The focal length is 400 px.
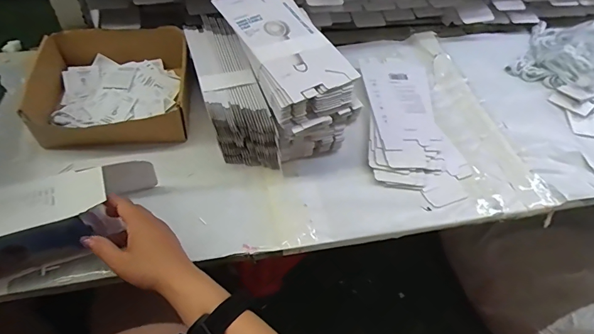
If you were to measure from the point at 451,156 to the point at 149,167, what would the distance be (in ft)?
1.442

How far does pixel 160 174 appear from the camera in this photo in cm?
55.1

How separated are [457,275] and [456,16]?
734 millimetres

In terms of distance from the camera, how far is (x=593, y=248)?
0.954m

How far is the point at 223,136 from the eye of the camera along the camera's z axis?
53.1 centimetres

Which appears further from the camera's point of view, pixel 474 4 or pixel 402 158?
pixel 474 4

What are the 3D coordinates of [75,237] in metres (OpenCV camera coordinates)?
(-0.255, 0.081, 0.457)

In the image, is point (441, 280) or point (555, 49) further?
point (441, 280)

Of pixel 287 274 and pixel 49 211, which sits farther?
pixel 287 274

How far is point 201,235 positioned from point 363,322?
786 millimetres

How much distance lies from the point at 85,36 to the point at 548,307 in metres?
1.176

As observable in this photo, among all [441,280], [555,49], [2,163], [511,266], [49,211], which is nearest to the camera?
[49,211]

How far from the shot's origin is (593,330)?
83.0cm

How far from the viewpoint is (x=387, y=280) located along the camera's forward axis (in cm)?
119.6

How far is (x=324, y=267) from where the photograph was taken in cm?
116.8

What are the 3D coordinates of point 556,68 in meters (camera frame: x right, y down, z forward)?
(0.480, -0.182, 0.739)

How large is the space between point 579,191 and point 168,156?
2.012 feet

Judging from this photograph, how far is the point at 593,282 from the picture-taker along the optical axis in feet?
3.081

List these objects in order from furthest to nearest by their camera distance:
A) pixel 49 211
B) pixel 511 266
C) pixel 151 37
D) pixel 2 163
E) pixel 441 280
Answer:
pixel 441 280
pixel 511 266
pixel 151 37
pixel 2 163
pixel 49 211

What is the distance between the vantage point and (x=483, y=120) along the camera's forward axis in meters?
0.683

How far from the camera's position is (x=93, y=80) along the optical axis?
2.071 ft

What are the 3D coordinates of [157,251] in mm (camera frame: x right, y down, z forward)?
(-148, 90, 424)

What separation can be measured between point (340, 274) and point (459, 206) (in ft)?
2.194
